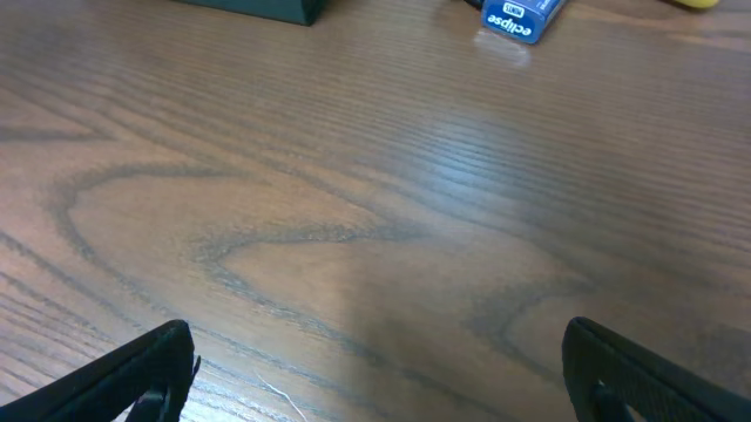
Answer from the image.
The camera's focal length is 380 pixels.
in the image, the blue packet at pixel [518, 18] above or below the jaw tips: above
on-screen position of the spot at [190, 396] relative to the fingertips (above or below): below
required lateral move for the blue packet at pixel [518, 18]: right
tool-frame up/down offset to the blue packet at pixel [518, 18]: 82 millimetres up
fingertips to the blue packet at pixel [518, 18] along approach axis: 189 millimetres
